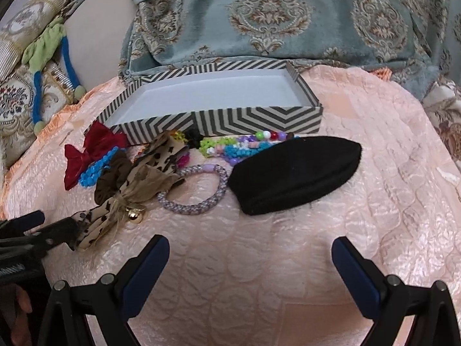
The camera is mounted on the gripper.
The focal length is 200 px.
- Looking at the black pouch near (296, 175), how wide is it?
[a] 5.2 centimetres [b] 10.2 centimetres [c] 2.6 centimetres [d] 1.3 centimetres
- [a] 5.2 centimetres
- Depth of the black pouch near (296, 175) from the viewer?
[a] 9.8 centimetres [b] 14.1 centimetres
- [b] 14.1 centimetres
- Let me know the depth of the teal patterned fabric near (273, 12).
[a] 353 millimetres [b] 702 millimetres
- [a] 353 millimetres
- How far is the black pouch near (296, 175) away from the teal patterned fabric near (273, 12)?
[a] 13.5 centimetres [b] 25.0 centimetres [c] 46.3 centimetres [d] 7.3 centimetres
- [c] 46.3 centimetres
